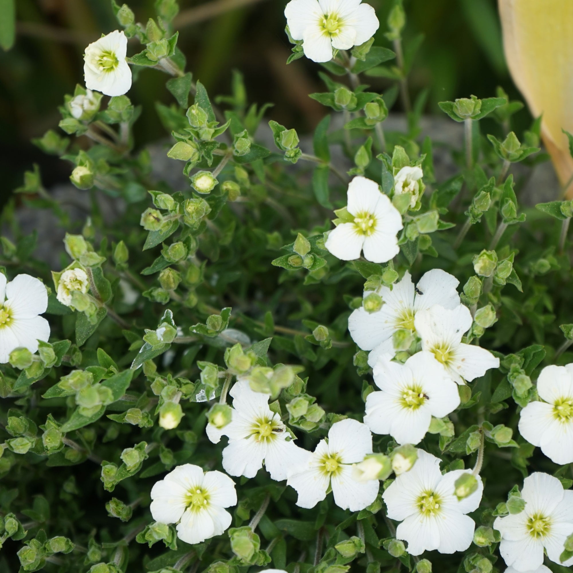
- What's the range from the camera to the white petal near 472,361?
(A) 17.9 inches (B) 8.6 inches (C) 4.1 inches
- B
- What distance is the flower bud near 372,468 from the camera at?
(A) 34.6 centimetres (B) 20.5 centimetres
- B
